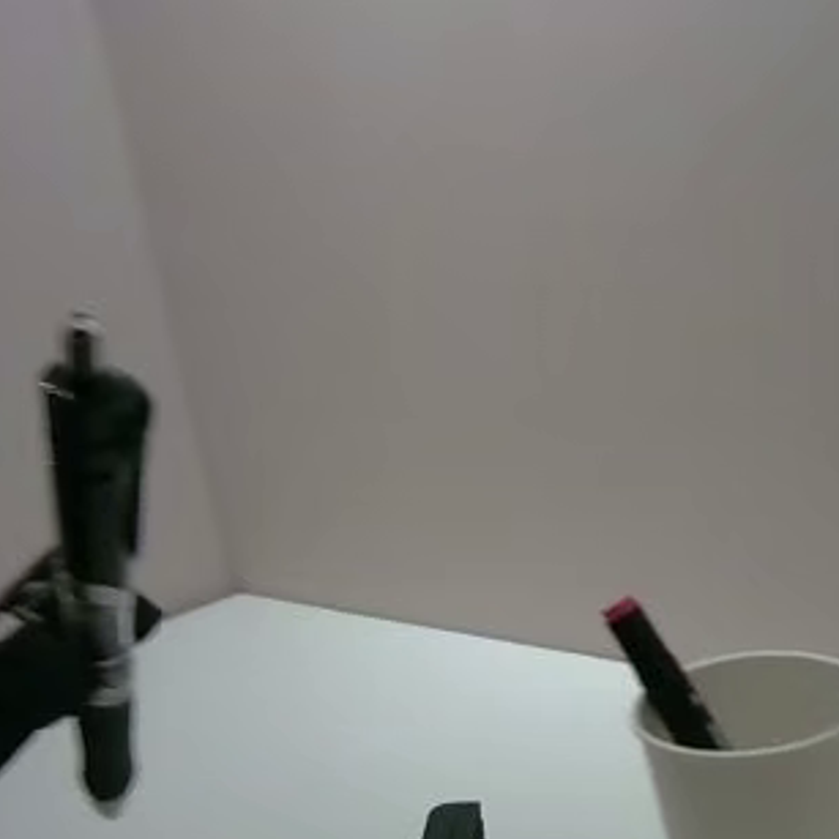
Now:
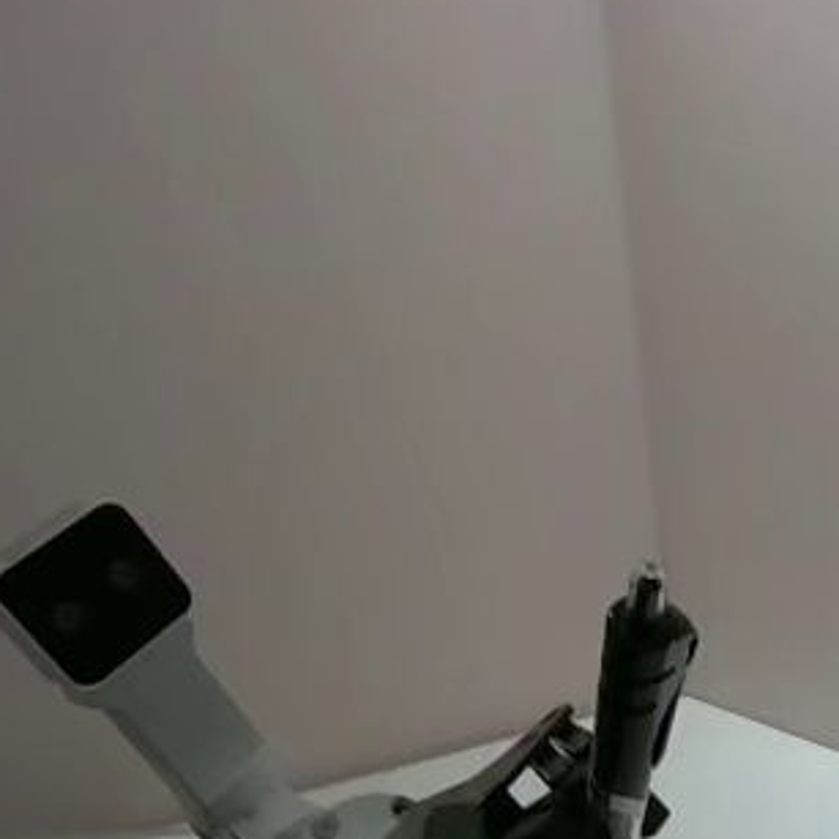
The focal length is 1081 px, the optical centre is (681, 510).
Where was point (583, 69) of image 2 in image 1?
out of view
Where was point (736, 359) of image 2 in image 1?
[247, 226]
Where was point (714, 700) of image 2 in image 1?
[267, 593]
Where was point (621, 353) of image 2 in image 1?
[112, 225]
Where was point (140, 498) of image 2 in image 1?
out of view
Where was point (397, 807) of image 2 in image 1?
out of view
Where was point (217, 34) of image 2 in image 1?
out of view
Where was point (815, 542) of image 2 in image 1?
[353, 414]
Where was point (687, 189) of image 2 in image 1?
[168, 36]
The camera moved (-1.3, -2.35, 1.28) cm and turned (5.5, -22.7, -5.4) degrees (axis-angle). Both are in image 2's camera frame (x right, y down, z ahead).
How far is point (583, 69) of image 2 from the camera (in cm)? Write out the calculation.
In image 1: out of view, so can't triangulate
Depth: about 89.1 cm
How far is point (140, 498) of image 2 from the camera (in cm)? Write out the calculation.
In image 1: out of view, so can't triangulate
Depth: about 76.7 cm
